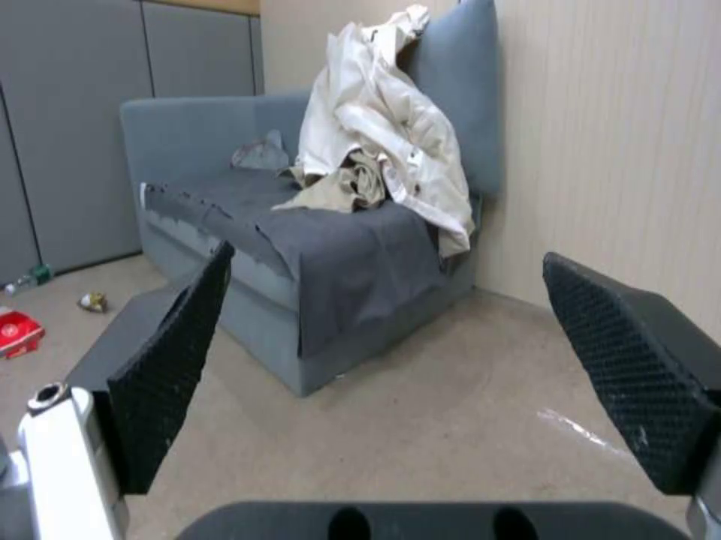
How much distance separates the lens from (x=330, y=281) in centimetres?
77.1

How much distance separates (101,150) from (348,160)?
1224 mm

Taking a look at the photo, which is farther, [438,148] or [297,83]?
[297,83]

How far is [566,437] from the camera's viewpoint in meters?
0.703

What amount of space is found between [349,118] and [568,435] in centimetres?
81.5

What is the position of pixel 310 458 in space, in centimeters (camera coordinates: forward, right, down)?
(69.0, -9.8, 26.6)

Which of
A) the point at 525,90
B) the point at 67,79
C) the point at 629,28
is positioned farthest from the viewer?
the point at 67,79

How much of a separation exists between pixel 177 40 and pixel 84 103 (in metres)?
0.455

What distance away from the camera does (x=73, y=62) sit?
1485mm

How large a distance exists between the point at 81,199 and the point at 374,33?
136.7 cm

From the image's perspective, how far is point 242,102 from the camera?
1.775 metres

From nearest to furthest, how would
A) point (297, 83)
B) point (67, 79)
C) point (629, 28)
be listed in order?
point (629, 28), point (67, 79), point (297, 83)

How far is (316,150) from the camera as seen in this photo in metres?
1.222

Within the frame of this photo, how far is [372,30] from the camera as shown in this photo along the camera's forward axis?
1229 millimetres

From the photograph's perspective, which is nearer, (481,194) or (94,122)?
(481,194)

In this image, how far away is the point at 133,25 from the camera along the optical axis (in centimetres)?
159.7

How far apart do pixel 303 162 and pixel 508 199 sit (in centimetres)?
66.5

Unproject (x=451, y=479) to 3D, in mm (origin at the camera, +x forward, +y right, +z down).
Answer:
(639, 155, 274)

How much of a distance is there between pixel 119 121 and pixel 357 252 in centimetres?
141.7

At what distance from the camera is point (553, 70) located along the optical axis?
1.005m

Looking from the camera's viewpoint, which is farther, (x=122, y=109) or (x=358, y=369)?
(x=122, y=109)

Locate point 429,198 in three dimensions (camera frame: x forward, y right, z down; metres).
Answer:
(0.963, 0.176, -0.142)

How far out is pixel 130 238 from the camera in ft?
5.719
